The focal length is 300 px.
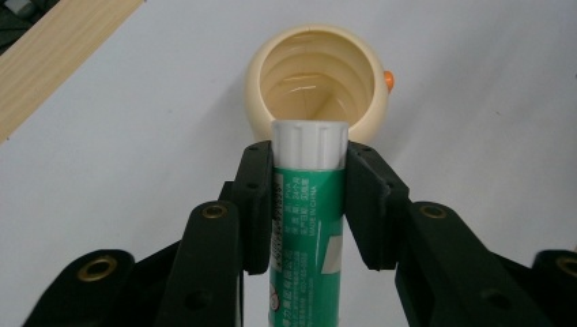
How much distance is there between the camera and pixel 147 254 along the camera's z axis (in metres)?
0.269

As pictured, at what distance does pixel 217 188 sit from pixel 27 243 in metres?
0.181

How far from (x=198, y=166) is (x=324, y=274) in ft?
0.734

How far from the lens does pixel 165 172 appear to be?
0.934ft

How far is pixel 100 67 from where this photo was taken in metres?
0.306

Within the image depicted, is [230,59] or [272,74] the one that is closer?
[272,74]

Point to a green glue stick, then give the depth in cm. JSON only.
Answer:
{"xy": [304, 205], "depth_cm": 9.1}

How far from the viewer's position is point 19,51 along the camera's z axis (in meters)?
0.333

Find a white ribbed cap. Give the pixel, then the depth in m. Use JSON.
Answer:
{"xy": [309, 143], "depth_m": 0.092}

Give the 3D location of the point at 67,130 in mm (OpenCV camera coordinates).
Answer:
(-220, -33, 292)

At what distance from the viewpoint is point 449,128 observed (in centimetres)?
29.5

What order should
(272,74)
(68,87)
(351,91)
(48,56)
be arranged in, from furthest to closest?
(48,56) → (68,87) → (351,91) → (272,74)

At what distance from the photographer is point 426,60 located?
0.310m

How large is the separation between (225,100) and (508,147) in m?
0.288

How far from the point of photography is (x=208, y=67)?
0.306 metres

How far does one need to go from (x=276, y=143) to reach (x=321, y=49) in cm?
15.5

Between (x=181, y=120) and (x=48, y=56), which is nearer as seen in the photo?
(x=181, y=120)

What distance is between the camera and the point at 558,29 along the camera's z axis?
31.9 cm

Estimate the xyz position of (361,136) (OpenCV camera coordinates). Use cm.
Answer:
(4.9, -1.7, 19.6)
